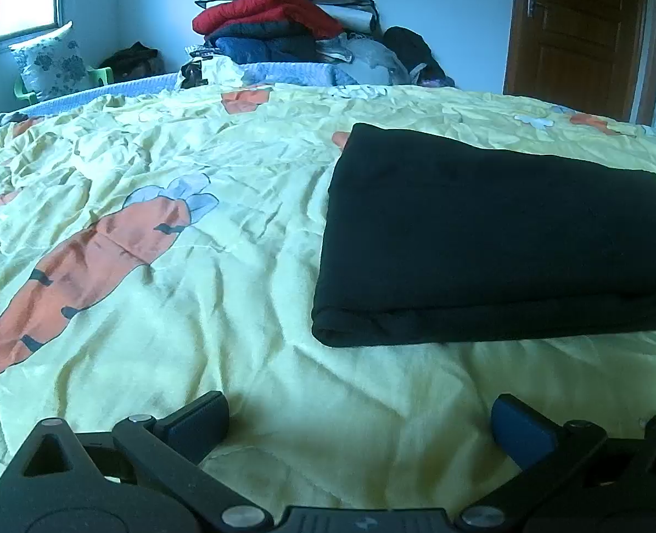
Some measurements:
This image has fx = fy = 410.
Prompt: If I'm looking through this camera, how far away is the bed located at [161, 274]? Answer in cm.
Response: I'd estimate 22.1 centimeters.

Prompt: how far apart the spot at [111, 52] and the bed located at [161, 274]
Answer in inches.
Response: Estimated: 118.3 inches.

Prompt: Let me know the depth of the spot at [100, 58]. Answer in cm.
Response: I'd estimate 224.1 centimeters.

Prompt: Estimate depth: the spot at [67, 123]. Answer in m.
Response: I'd estimate 0.592 meters.

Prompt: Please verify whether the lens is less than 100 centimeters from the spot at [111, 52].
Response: No.

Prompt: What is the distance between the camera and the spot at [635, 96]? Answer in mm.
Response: Estimated at 1861 millimeters.

